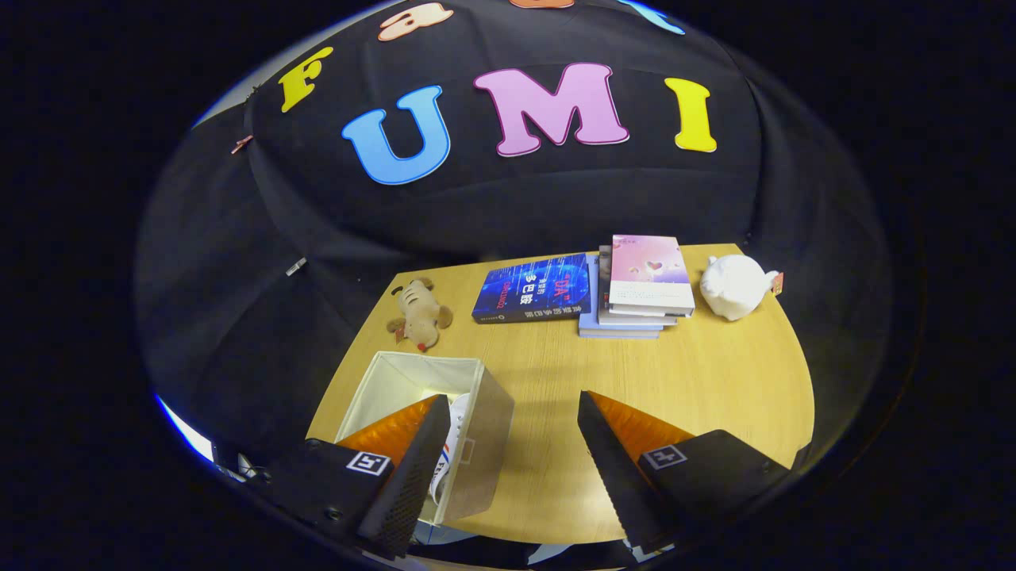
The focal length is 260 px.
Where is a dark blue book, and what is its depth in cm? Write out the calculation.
Pixel: (530, 289)
Edge pixels: (477, 295), (590, 284)
Span in pixels = sqrt((590 - 477)^2 + (295 - 284)^2) = 114 px
Physical span ≈ 27.0 cm
Depth = focal length * physical span / span in pixels = 260 * 27.0 / 114 = 61.6 cm
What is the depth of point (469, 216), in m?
0.759
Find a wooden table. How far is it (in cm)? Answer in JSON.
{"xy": [714, 381], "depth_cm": 34.5}
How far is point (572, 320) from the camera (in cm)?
55.8
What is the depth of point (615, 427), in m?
0.098
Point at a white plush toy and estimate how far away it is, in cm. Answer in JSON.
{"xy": [735, 285], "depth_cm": 37.6}
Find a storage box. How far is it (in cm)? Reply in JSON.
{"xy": [413, 377], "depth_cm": 42.9}
